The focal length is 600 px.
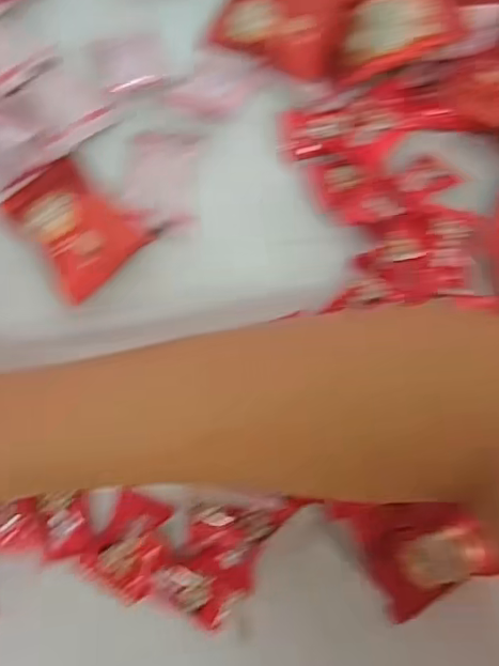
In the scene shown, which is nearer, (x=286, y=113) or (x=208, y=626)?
(x=208, y=626)

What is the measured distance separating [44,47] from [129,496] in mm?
258

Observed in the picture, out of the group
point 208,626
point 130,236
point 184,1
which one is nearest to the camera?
point 208,626

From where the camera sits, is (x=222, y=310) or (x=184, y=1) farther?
(x=184, y=1)

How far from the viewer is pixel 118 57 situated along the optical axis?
0.35 m

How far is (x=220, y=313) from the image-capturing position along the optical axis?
32.2 cm

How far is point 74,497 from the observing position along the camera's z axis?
0.28 meters

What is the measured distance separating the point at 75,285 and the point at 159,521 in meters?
0.12

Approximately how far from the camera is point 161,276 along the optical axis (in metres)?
0.32

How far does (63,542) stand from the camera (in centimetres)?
28.1

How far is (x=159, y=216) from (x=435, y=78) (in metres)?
0.17

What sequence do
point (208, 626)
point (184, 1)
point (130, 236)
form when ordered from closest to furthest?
point (208, 626), point (130, 236), point (184, 1)

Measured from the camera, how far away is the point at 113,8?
35.4 centimetres

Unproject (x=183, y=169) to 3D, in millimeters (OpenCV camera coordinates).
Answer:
(-36, -89, 319)

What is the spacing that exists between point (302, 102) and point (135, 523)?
0.23m

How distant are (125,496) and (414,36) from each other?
0.27 meters

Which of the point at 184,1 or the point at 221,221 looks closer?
the point at 221,221

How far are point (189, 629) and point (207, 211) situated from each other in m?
0.20

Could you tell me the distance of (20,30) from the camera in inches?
13.30

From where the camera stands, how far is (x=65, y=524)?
0.28 metres

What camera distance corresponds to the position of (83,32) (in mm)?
348

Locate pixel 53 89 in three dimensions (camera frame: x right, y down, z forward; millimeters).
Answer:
(-112, -140, 331)

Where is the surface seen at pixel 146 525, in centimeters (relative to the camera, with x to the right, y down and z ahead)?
(-4.7, 8.6, 28.2)
